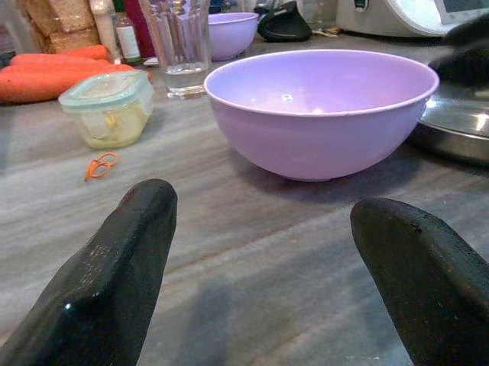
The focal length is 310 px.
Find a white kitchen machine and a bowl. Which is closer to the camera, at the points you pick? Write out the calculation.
White kitchen machine: at (394, 18), depth ≈ 51.1 cm
Bowl: at (345, 130), depth ≈ 14.8 cm
Compare the depths: 14.8 < 51.1
Closer: bowl
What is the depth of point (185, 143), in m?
0.279
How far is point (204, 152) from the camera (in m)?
0.262
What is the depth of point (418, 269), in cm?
7.1
